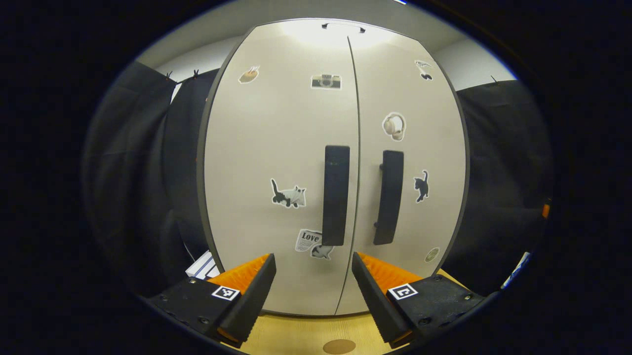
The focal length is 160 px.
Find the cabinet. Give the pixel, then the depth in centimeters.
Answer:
[276, 147], 20.6 centimeters

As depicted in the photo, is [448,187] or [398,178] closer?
[398,178]

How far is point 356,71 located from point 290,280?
425mm

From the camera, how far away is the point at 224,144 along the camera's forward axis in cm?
20.3

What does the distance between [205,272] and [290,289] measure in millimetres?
264

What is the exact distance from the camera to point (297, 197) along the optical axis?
0.211m

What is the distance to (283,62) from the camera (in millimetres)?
197

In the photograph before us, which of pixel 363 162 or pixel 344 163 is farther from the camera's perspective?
pixel 363 162

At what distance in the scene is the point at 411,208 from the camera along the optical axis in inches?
8.46

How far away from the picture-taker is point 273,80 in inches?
7.85

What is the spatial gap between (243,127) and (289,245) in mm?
209

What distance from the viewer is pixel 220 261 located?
0.212 m

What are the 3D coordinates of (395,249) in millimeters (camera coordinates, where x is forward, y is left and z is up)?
(220, -137, -135)

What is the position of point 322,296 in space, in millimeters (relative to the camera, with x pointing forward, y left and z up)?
(229, -13, -260)

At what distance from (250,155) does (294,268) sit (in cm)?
21.2

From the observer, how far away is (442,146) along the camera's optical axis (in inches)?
8.32

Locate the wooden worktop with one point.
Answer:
(296, 335)

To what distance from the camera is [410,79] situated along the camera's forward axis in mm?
200

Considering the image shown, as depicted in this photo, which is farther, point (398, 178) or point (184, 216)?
point (184, 216)
